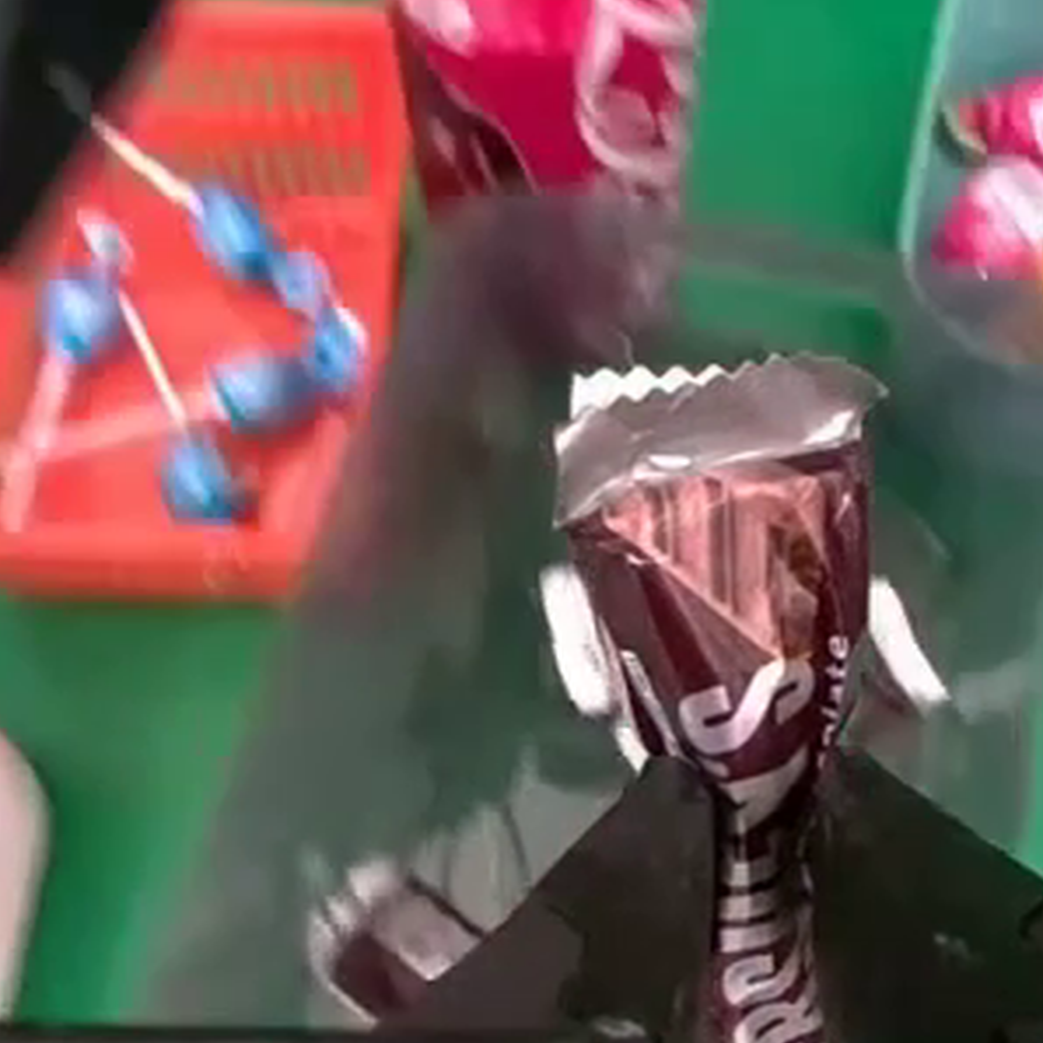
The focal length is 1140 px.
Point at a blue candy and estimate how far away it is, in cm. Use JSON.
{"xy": [232, 232], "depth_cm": 30.6}
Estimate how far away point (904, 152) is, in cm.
34.6
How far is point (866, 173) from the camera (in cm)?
34.2
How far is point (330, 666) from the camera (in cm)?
21.0
